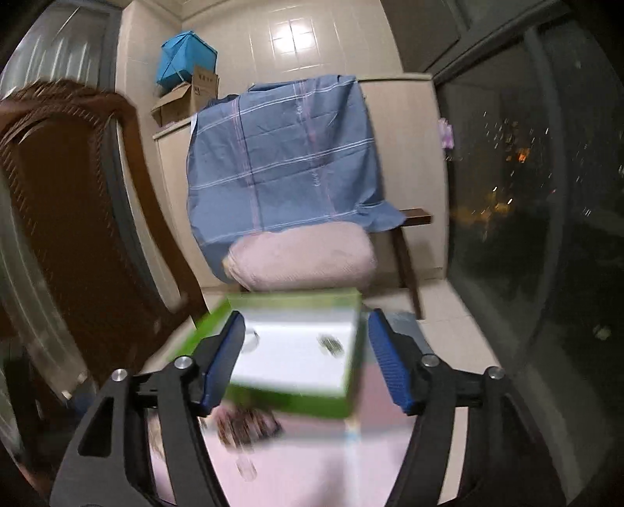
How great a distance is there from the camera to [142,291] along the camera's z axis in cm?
33.8

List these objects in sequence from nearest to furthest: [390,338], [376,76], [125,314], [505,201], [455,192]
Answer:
[390,338] → [125,314] → [505,201] → [376,76] → [455,192]

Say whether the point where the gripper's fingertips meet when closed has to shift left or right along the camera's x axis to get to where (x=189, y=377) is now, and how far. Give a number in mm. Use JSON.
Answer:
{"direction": "left", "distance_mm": 42}

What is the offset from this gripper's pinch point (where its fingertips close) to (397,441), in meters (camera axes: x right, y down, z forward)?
(0.098, 0.173, 0.063)

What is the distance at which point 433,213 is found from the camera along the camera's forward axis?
42.80 inches

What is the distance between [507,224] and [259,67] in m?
1.67

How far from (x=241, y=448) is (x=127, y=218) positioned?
52.04 inches

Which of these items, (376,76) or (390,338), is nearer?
(390,338)

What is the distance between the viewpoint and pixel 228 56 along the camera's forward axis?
1.22 m

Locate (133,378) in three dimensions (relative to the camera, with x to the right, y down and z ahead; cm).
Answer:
(-6.7, 4.8, 6.4)

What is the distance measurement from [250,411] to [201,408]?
0.881ft

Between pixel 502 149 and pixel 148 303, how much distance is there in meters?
1.05

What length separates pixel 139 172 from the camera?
1.214ft

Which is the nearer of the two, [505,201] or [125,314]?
[125,314]

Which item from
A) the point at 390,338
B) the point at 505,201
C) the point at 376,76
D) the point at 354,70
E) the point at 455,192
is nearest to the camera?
the point at 390,338

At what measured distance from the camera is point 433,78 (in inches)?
31.91

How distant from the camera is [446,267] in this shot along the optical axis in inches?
46.72

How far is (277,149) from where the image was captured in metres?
1.04

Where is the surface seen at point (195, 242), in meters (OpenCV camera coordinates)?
(-0.680, -0.064, 1.326)

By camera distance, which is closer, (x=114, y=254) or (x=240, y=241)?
(x=114, y=254)

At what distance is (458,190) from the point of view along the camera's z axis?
0.98 meters

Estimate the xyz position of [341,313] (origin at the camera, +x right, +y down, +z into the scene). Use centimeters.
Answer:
(5.6, 10.4, 40.6)

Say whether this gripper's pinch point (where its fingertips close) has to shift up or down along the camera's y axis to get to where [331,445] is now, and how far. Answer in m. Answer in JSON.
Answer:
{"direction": "down", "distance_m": 0.185}

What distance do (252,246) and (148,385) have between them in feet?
2.14

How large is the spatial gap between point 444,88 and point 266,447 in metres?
1.37

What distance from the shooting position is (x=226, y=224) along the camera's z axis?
1.07m

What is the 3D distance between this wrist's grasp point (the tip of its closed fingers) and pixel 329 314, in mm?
295
